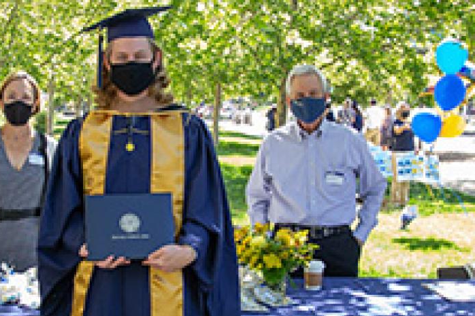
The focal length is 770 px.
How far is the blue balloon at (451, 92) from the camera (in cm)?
684.8
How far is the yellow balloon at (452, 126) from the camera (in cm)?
778.5
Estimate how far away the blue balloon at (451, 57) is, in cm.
669.5
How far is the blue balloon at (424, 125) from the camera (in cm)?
778.1
